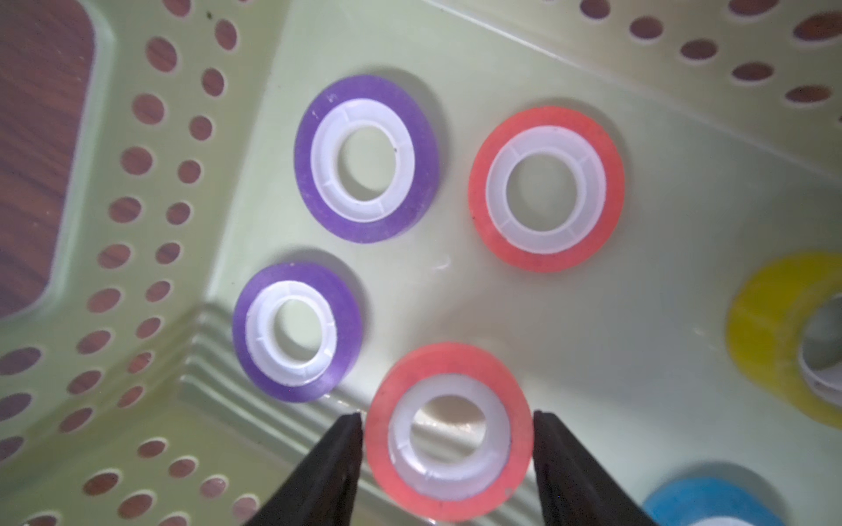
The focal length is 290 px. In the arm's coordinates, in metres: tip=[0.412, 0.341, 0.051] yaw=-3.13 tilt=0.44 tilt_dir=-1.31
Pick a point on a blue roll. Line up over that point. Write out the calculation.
Blue roll: pixel (702, 496)
Going straight down, the gripper lands at: (453, 392)
Error right in the image ≈ 0.095 m
Error up in the image ≈ -0.031 m
Image right, in the arm's axes = (cos(yaw), sin(yaw)) = (cos(-3.13), sin(-3.13)) = (-1.000, -0.012)
Image up, in the arm's axes = (-sin(yaw), cos(yaw)) = (0.012, -1.000)
Move = error right × image right + error up × image up = 0.095 × (-1.000, -0.012) + (-0.031) × (0.012, -1.000) = (-0.095, 0.030) m
New position = tip + move = (0.412, 0.341) + (-0.095, 0.030) = (0.317, 0.371) m
Length of the move = √((-0.095)² + 0.030²) = 0.100 m
Lined up before moving (within 0.02 m)? 0.100 ≥ 0.02, so no
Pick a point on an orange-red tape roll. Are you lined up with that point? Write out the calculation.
Orange-red tape roll: pixel (456, 360)
Going straight down, the gripper lands at: (453, 392)
Error right in the image ≈ 0.002 m
Error up in the image ≈ 0.023 m
Image right, in the arm's axes = (cos(yaw), sin(yaw)) = (cos(-3.13), sin(-3.13)) = (-1.000, -0.012)
Image up, in the arm's axes = (-sin(yaw), cos(yaw)) = (0.012, -1.000)
Move = error right × image right + error up × image up = 0.002 × (-1.000, -0.012) + 0.023 × (0.012, -1.000) = (-0.002, -0.023) m
New position = tip + move = (0.412, 0.341) + (-0.002, -0.023) = (0.410, 0.318) m
Length of the move = √((-0.002)² + (-0.023)²) = 0.023 m
Lined up (within 0.02 m)? 0.023 ≥ 0.02, so no
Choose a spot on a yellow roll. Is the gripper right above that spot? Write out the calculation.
Yellow roll: pixel (765, 318)
Going straight down, the gripper lands at: (453, 392)
Error right in the image ≈ 0.102 m
Error up in the image ≈ 0.035 m
Image right, in the arm's axes = (cos(yaw), sin(yaw)) = (cos(-3.13), sin(-3.13)) = (-1.000, -0.012)
Image up, in the arm's axes = (-sin(yaw), cos(yaw)) = (0.012, -1.000)
Move = error right × image right + error up × image up = 0.102 × (-1.000, -0.012) + 0.035 × (0.012, -1.000) = (-0.102, -0.036) m
New position = tip + move = (0.412, 0.341) + (-0.102, -0.036) = (0.310, 0.305) m
Length of the move = √((-0.102)² + (-0.036)²) = 0.108 m
Lined up (within 0.02 m)? 0.108 ≥ 0.02, so no
